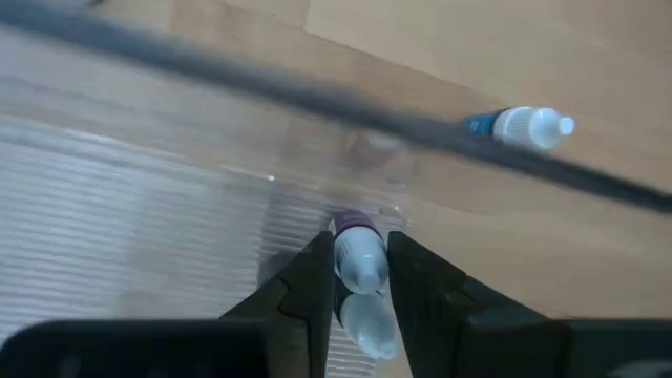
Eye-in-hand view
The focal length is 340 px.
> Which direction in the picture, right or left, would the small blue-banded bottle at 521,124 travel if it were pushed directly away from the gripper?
right
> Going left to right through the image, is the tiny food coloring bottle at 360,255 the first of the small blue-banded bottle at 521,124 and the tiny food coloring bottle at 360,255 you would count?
yes
